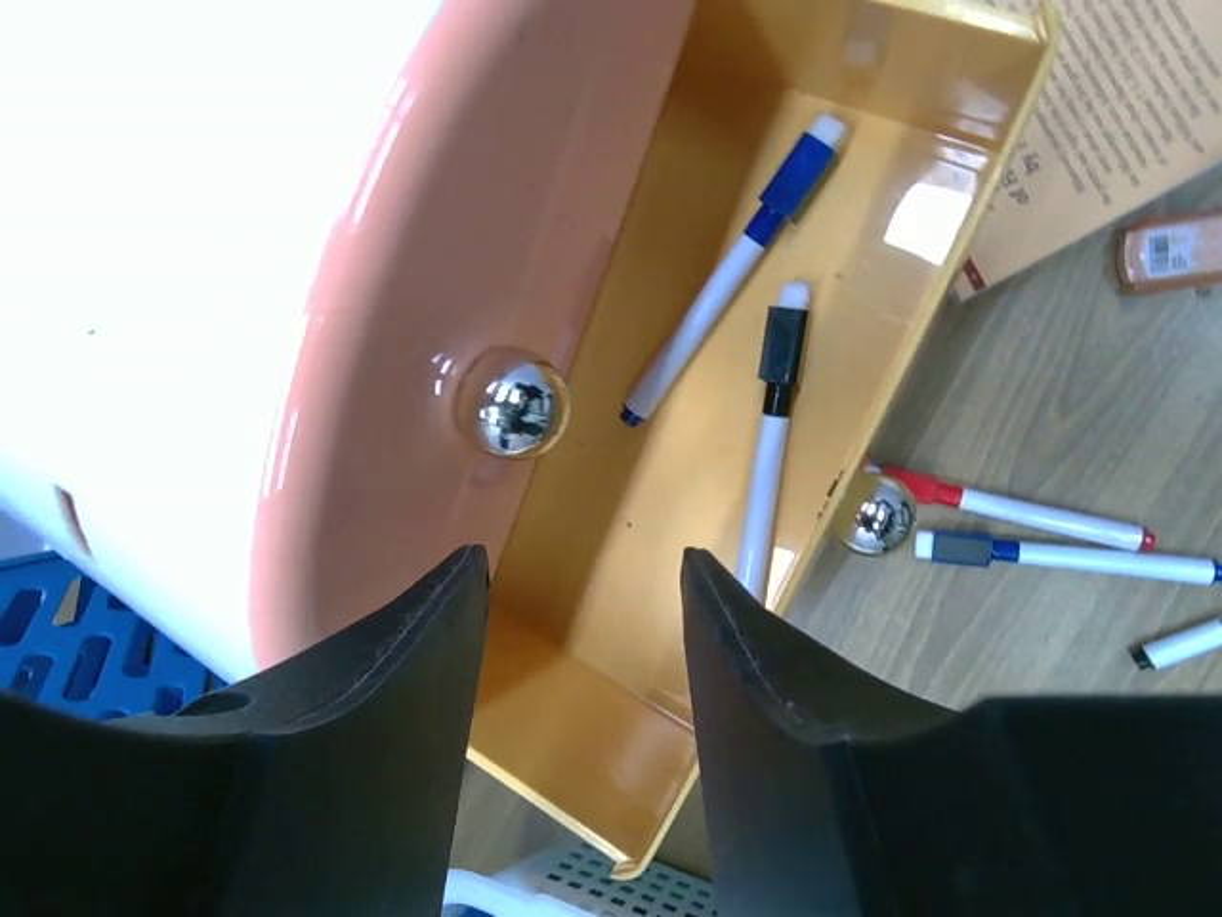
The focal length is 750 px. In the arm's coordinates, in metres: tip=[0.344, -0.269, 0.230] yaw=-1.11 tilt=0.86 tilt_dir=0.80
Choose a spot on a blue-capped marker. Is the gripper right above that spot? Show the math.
Blue-capped marker: at (783, 201)
Where the gripper would land: (717, 499)
Offset right in the image ≈ 0.023 m
Offset up in the image ≈ 0.092 m
Image right, in the arm's axes = (cos(yaw), sin(yaw)) = (cos(-1.11), sin(-1.11)) = (0.445, -0.896)
Image up, in the arm's axes = (-sin(yaw), cos(yaw)) = (0.896, 0.445)
Move = offset right · image right + offset up · image up = 0.023 · (0.445, -0.896) + 0.092 · (0.896, 0.445) = (0.093, 0.020) m
Target = tip + move = (0.344, -0.269) + (0.093, 0.020) = (0.437, -0.249) m
Length of the move = √(0.093² + 0.020²) = 0.095 m
Lined up (within 0.02 m)? 0.095 ≥ 0.02, so no
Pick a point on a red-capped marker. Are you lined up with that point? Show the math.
Red-capped marker: at (1127, 535)
Where the gripper would land: (717, 499)
Offset right in the image ≈ 0.141 m
Offset up in the image ≈ -0.020 m
Image right, in the arm's axes = (cos(yaw), sin(yaw)) = (cos(-1.11), sin(-1.11)) = (0.445, -0.896)
Image up, in the arm's axes = (-sin(yaw), cos(yaw)) = (0.896, 0.445)
Move = offset right · image right + offset up · image up = 0.141 · (0.445, -0.896) + (-0.020) · (0.896, 0.445) = (0.045, -0.135) m
Target = tip + move = (0.344, -0.269) + (0.045, -0.135) = (0.389, -0.404) m
Length of the move = √(0.045² + (-0.135)²) = 0.142 m
Lined up (within 0.02 m)? 0.142 ≥ 0.02, so no
